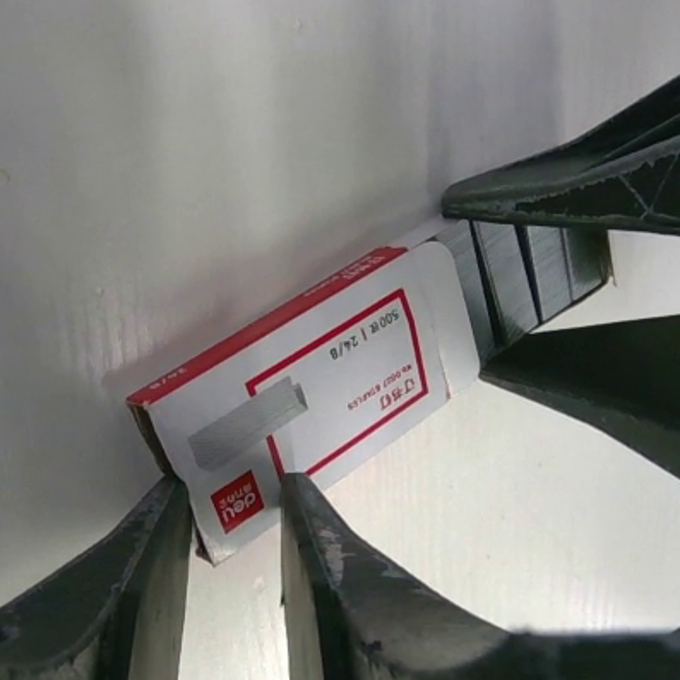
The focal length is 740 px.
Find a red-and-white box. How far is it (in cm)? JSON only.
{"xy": [300, 394], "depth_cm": 14.7}
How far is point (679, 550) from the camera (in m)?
0.268
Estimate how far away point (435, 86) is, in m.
0.161
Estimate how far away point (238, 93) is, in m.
0.137
